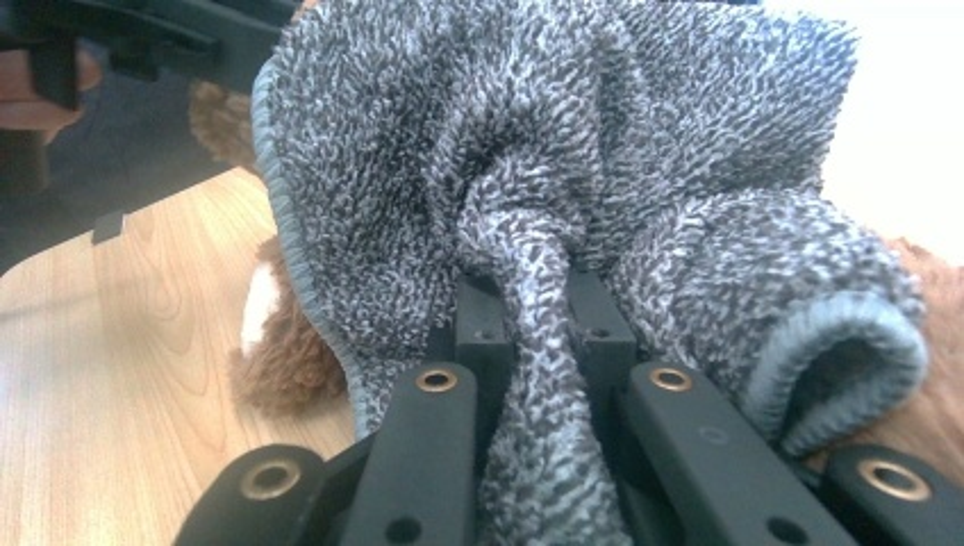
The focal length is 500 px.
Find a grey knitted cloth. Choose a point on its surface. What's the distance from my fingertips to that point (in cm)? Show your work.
Where the fingertips would meet: at (520, 301), depth ~ 11.2 cm
Grey knitted cloth: at (508, 139), depth ~ 9.2 cm
Ahead = object depth - fingertip depth = 9.2 - 11.2 = -2.0 cm
Right of the fingertips ~ -0.4 cm
Down from the fingertips ~ -3.1 cm
Total distance = sqrt(ahead**2 + right**2 + down**2) = sqrt((-2.0)**2 + (-0.4)**2 + (-3.1)**2) = 3.7 cm
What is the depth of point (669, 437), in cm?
6.0
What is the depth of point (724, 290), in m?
0.09
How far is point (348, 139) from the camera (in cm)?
9.5
